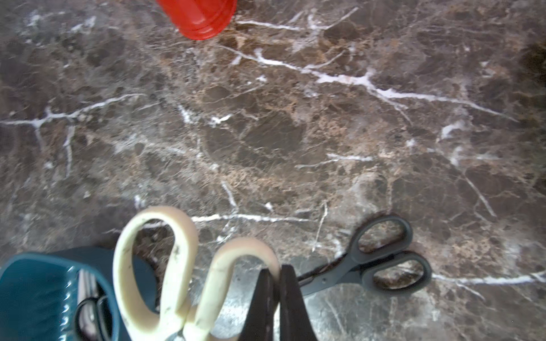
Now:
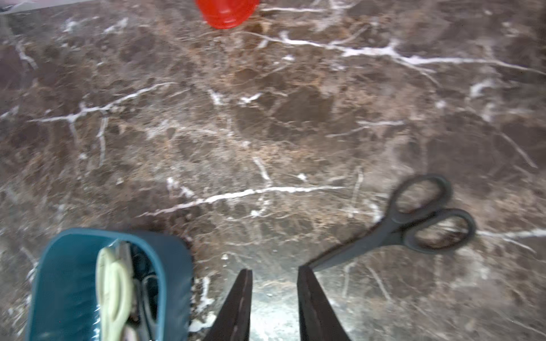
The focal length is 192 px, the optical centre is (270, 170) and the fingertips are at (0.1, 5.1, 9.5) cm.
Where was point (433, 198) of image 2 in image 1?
[394, 238]
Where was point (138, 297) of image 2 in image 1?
[95, 318]
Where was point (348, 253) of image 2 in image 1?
[307, 287]
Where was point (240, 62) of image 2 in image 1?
[212, 78]
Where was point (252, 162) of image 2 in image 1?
[220, 186]
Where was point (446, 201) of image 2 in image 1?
[406, 243]
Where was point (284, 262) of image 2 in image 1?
[247, 290]
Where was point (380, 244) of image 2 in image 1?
[338, 281]
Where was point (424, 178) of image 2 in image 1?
[387, 219]
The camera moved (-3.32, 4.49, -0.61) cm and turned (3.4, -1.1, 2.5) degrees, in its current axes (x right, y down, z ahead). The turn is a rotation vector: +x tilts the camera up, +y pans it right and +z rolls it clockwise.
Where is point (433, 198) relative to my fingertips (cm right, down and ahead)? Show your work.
Same point in image 1: (394, 238)
Lens distortion: small
With the camera's turn undone = (394, 238) rotated by (-3.4, 1.1, -2.5) degrees = (405, 246)
Disparity in y = 246 - 198 = 48 px
Pixels from centre = 246 - 170 = 76 px
Depth = (focal length * move down - pixels from centre * move ahead) / disparity = (192 * 4.49 - 76 * (-0.61)) / 48 = (862.08 - (-46.36)) / 48 = 908.44 / 48 = 18.9 cm
Right of the camera: about 16.1 cm
Down from the camera: about 2.6 cm
From the fingertips = (right, down, depth) - fingertips = (16.1, 2.6, 18.9) - (0.1, 5.1, 9.5) = (16.0, -2.5, 9.4) cm
Between the fingers? no
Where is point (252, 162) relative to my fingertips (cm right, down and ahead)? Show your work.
Same point in image 1: (220, 186)
Lens distortion: small
With the camera's turn undone = (220, 186) rotated by (-3.4, 1.1, -2.5) degrees = (225, 200)
Disparity in y = 200 - 162 = 38 px
Pixels from centre = 200 - 170 = 30 px
Depth = (focal length * move down - pixels from centre * move ahead) / disparity = (192 * 4.49 - 30 * (-0.61)) / 38 = (862.08 - (-18.3)) / 38 = 880.38 / 38 = 23.2 cm
Right of the camera = (x - centre x) * depth / focal length = (252 - 270) * 23.2 / 192 = -2.2 cm
Down from the camera = (y - centre y) * depth / focal length = (162 - 170) * 23.2 / 192 = -1.0 cm
From the fingertips = (right, down, depth) - fingertips = (-2.2, -1.0, 23.2) - (0.1, 5.1, 9.5) = (-2.3, -6.1, 13.7) cm
Between the fingers? no
